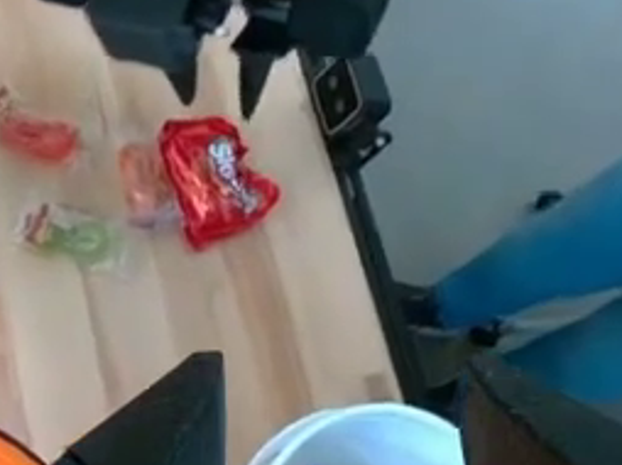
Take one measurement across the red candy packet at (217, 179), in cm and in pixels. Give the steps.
Physical size ≈ 7.5 cm
Edges: (192, 122), (240, 232)
Apparent size = sqrt((240 - 192)^2 + (232 - 122)^2) = 120 px
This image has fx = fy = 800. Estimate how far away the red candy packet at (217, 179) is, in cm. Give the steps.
Depth = focal length * physical size / apparent size = 800 * 7.5 / 120 = 50.0 cm
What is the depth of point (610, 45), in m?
2.146
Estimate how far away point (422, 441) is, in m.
0.394
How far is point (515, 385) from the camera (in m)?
0.094
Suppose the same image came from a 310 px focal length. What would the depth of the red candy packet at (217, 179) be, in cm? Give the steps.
Depth = focal length * physical size / apparent size = 310 * 7.5 / 120 = 19.4 cm
